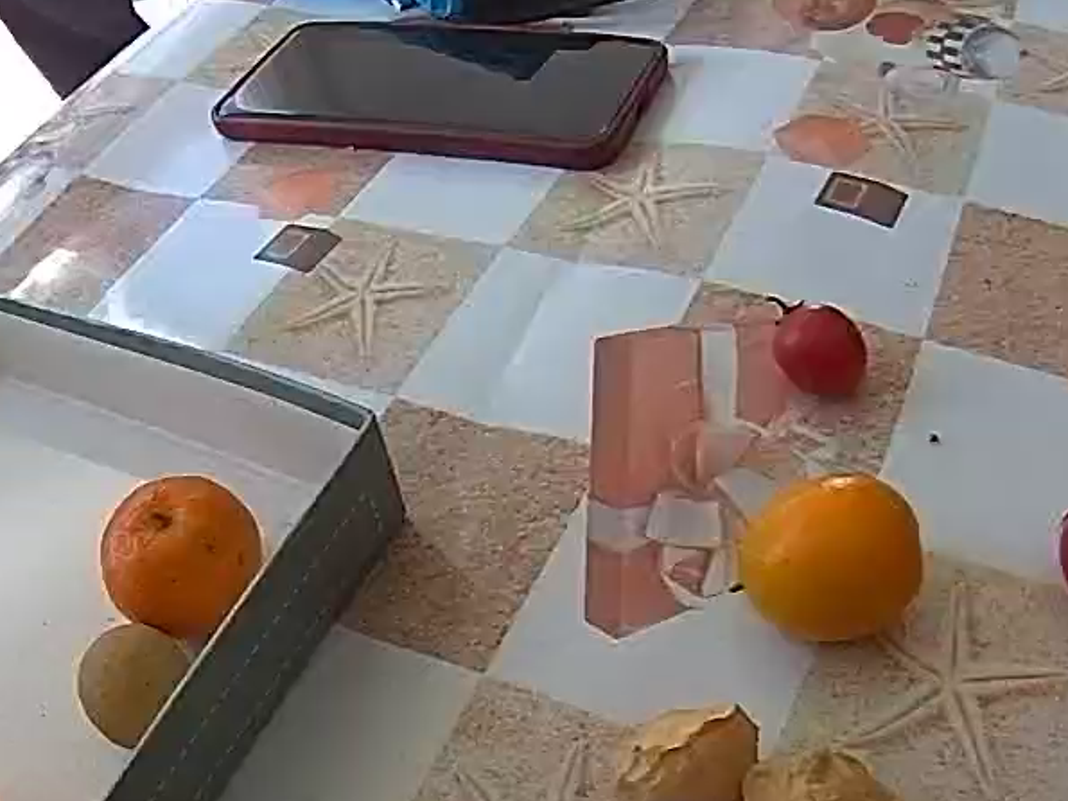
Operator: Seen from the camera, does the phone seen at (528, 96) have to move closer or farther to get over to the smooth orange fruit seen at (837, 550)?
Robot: closer
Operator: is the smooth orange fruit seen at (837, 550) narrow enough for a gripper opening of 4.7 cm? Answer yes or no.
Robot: Yes.
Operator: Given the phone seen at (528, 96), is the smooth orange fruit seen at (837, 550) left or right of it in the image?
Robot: right
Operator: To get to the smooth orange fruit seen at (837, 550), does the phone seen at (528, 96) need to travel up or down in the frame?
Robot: down
